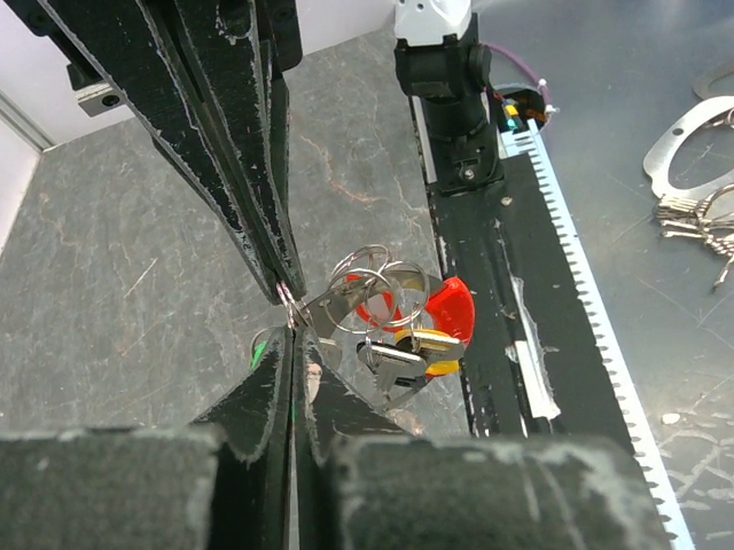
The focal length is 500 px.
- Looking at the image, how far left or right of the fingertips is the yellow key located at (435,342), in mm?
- 51 mm right
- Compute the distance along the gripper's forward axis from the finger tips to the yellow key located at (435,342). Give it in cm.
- approximately 1.6 cm
